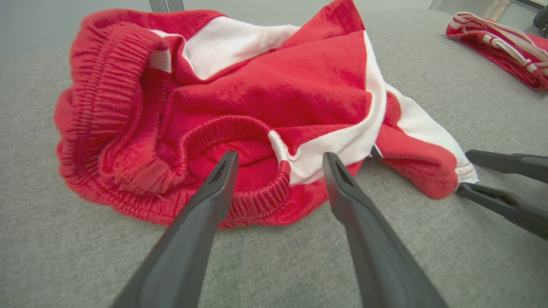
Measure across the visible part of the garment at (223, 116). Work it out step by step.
True span ~ 20.9 cm
Edge pixels: (56, 124), (420, 108)
Span in pixels = sqrt((420 - 56)**2 + (124 - 108)**2) = 364 px
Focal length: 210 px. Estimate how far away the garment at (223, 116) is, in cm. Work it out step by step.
Depth = focal length * true span / span in pixels = 210 * 20.9 / 364 = 12.1 cm
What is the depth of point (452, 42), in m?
0.306
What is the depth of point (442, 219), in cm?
12.8
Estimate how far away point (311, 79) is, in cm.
12.2
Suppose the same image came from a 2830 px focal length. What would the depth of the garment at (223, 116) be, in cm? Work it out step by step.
Depth = focal length * true span / span in pixels = 2830 * 20.9 / 364 = 162.5 cm
